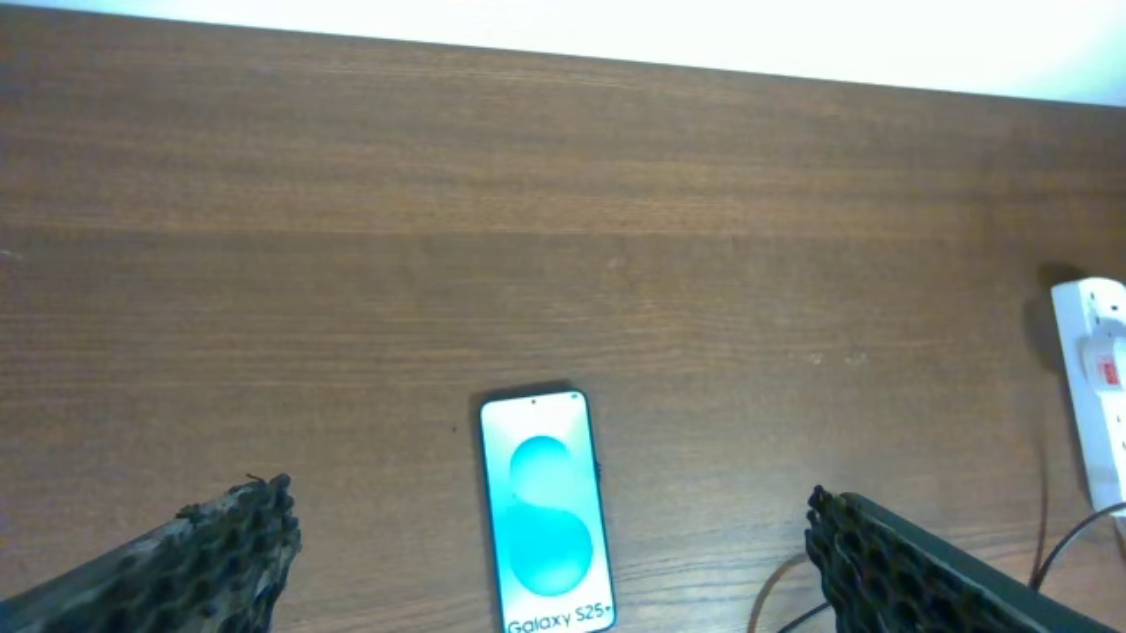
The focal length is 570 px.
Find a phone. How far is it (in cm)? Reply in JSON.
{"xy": [537, 438], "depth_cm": 38.3}
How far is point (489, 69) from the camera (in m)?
0.434
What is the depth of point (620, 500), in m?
0.398
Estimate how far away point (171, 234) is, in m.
0.361
